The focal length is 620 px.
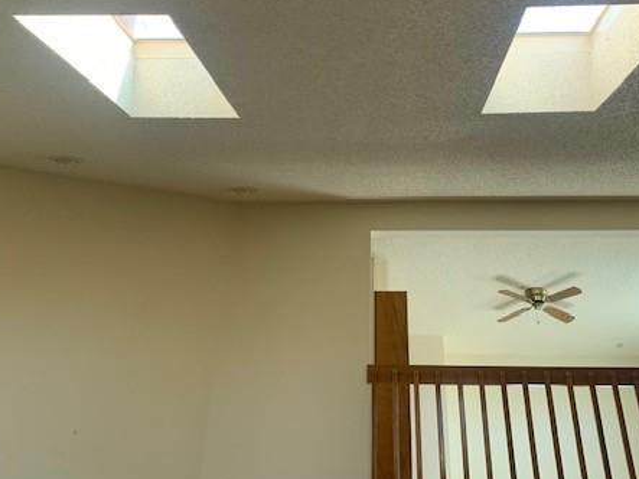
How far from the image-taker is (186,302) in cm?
463

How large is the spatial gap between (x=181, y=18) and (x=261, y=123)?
0.97m

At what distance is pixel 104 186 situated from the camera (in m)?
4.64

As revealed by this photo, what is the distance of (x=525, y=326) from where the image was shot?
761 cm

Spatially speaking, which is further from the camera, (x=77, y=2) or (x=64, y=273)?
(x=64, y=273)

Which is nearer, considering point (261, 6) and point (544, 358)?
point (261, 6)

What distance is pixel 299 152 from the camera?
12.7 feet

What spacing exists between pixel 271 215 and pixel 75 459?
216 cm

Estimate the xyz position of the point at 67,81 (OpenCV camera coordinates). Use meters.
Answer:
(-1.27, -0.80, 3.12)

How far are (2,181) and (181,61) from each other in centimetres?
180

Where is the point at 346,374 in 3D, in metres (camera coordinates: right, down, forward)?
(0.20, 0.96, 4.49)

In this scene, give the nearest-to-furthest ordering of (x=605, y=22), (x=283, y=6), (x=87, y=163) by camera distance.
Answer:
(x=283, y=6)
(x=605, y=22)
(x=87, y=163)

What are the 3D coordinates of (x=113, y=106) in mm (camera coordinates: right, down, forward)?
(-1122, -729, 3374)

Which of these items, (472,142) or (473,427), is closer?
(472,142)

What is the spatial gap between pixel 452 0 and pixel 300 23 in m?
0.63

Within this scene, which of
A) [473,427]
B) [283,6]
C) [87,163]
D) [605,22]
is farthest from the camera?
[473,427]

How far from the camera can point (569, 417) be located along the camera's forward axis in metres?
8.91

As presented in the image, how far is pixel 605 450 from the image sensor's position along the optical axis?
4.05 m

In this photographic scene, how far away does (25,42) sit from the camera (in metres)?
2.77

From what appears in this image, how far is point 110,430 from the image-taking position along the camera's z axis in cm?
415

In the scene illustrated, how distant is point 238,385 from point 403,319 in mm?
1282

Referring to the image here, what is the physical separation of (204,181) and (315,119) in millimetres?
1372

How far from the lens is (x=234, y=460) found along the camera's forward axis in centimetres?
433
